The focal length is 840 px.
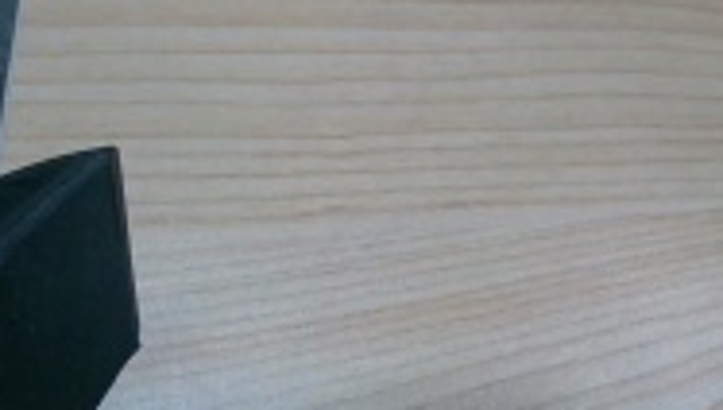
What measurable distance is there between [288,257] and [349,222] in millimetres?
14

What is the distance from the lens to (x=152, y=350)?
0.436 feet

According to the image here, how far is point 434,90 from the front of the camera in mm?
181

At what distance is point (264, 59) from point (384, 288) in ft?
0.20

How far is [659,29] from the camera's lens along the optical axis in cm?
21.0

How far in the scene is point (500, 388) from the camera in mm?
135

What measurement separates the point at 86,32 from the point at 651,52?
0.431 feet

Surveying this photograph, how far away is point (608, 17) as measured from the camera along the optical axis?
0.689 ft

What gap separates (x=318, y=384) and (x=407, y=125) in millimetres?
62

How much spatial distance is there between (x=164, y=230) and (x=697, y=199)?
0.11 meters

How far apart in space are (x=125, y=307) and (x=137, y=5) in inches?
4.29

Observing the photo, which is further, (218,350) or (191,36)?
(191,36)

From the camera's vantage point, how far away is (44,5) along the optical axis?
18.1 centimetres

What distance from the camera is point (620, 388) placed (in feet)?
0.45

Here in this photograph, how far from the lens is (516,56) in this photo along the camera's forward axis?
0.19 meters

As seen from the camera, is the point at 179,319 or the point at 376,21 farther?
the point at 376,21

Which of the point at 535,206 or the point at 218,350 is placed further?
the point at 535,206

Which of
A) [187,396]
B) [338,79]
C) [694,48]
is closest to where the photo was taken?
[187,396]

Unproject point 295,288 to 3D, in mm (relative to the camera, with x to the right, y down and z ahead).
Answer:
(-11, 14, 143)

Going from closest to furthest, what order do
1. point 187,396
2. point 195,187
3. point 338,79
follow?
point 187,396 → point 195,187 → point 338,79

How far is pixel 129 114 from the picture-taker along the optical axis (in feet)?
0.54

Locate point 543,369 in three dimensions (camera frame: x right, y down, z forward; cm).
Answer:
(3.0, 2.7, 13.9)

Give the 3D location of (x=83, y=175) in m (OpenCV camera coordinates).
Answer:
(-0.027, -0.003, 0.085)
